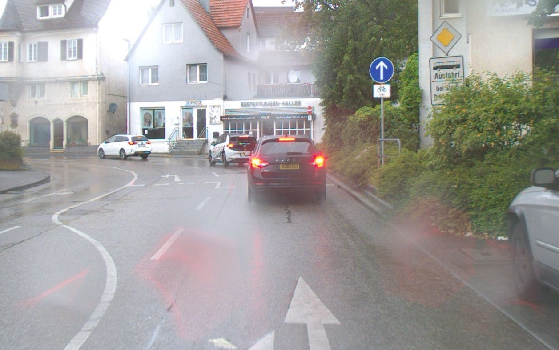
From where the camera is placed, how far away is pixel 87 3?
5660cm

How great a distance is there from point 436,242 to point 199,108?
42.5 m

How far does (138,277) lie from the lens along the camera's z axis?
313 inches

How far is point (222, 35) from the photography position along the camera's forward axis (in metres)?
55.1

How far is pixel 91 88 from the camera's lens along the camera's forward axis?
179 ft

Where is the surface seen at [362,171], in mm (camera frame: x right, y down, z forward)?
(2090, -90, 18068)

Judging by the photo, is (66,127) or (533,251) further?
(66,127)

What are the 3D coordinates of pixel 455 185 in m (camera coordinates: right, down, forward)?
(2.76, 0.14, 11.31)

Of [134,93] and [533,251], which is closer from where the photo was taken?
[533,251]

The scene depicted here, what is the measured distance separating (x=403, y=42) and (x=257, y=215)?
19795mm

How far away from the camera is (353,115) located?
22.8m

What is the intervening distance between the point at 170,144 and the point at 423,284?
150 ft

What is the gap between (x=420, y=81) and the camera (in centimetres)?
2307

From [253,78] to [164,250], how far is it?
4868 centimetres

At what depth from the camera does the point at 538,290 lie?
6732 millimetres

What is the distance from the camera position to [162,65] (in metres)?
52.3

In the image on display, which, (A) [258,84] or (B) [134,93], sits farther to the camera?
(A) [258,84]

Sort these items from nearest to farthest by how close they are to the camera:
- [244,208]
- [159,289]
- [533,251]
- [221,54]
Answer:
[533,251]
[159,289]
[244,208]
[221,54]

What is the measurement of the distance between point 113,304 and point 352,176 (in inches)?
513

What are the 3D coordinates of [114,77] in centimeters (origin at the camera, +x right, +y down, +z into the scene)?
(-1302, -737, 5638)

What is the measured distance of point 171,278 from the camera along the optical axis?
25.8ft

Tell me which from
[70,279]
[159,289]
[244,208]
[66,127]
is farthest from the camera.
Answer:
[66,127]

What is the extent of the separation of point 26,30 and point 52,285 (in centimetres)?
5309
